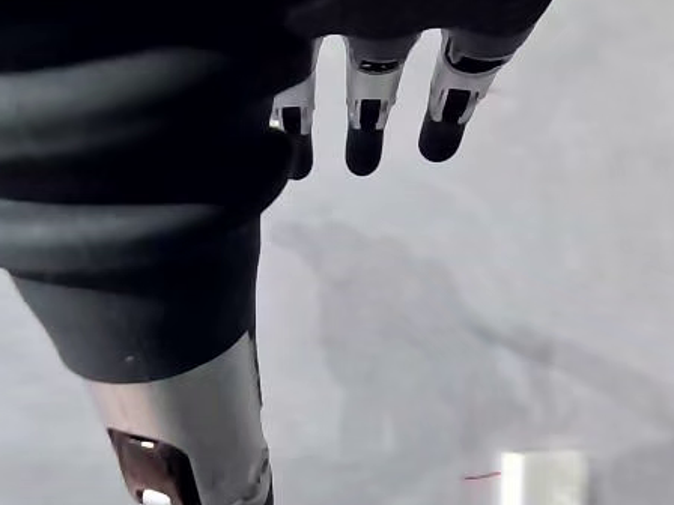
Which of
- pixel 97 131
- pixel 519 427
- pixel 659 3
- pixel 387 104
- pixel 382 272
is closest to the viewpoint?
pixel 97 131

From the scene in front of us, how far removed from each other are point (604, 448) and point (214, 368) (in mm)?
470

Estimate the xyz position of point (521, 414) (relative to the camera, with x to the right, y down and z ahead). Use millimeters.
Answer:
(134, 119, 346)

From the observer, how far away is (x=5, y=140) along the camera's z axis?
0.133 ft

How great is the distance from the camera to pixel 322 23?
0.06 m

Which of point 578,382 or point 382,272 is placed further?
point 578,382

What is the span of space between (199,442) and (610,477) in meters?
0.48

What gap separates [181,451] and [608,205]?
49.0 centimetres

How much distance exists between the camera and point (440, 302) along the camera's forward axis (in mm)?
296

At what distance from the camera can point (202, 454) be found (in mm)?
65

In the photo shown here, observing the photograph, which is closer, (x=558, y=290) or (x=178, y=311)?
(x=178, y=311)

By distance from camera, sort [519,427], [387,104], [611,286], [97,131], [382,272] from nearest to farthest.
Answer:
1. [97,131]
2. [387,104]
3. [382,272]
4. [519,427]
5. [611,286]

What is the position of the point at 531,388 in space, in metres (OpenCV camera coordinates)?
(0.145, 0.103, 0.358)

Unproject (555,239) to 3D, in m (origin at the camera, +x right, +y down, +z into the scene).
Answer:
(0.178, -0.010, 0.394)

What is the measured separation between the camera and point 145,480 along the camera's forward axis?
0.06m

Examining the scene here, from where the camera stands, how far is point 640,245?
49.7cm

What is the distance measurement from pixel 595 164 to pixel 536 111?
102 mm

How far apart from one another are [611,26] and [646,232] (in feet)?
0.70

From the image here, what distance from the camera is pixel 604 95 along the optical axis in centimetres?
47.1

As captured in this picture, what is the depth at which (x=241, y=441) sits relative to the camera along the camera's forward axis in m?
0.07

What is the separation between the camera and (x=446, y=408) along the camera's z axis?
0.29 m

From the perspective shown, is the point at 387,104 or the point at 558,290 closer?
the point at 387,104

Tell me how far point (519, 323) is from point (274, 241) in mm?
221
